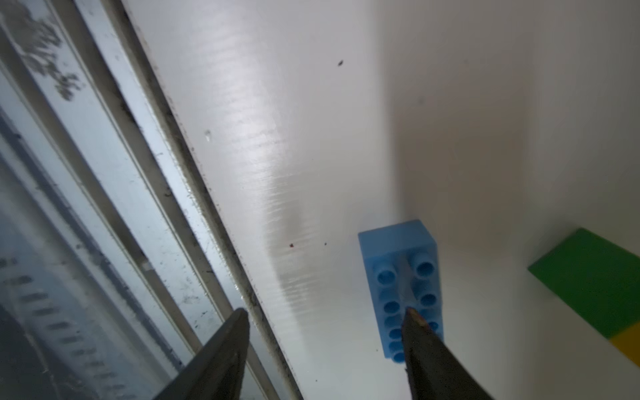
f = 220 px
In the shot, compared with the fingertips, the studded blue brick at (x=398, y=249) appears higher.
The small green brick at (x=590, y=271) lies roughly 4.8 inches from the fingertips.
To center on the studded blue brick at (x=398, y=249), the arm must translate right.
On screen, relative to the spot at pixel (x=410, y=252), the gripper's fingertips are lower.
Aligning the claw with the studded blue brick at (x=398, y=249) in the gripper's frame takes 1.2 inches to the right and 1.1 inches up.
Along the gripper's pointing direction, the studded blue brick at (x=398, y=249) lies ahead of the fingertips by 0.5 inches.
